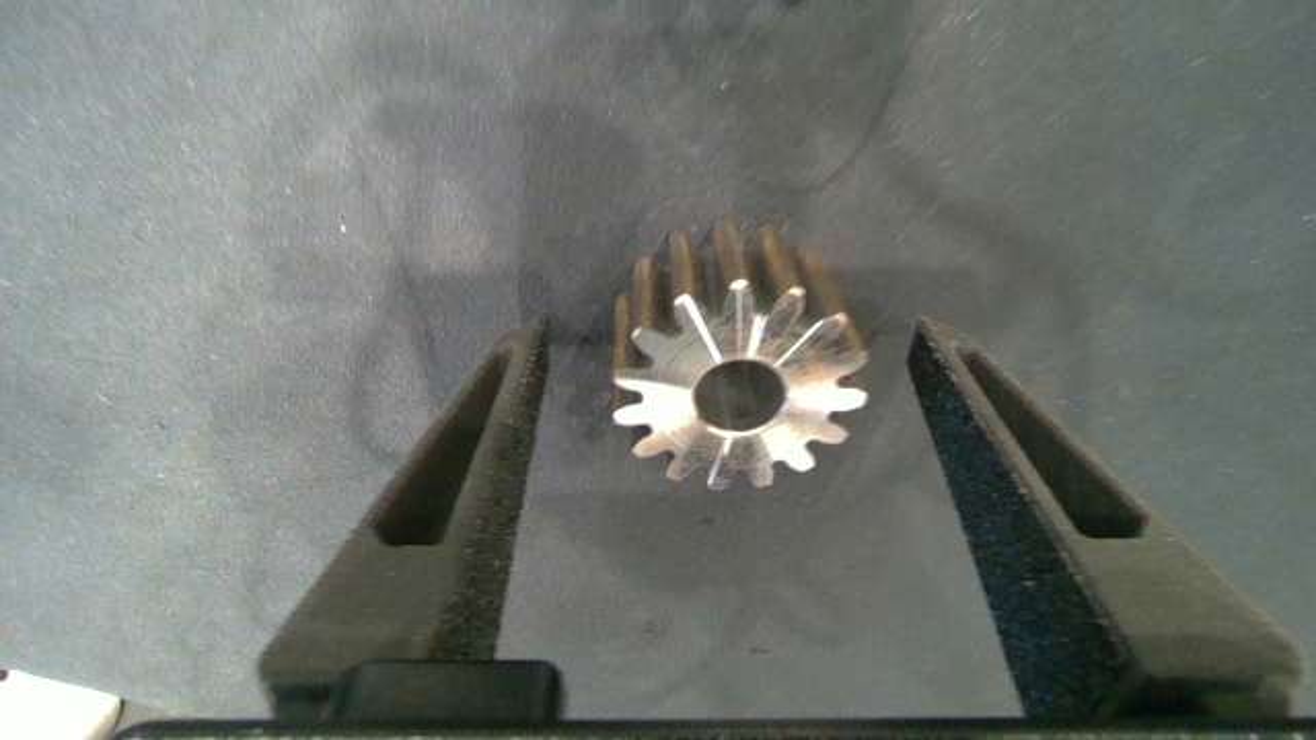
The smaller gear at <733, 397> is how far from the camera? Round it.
Around 11 cm.

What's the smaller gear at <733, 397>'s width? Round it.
Around 4 cm.

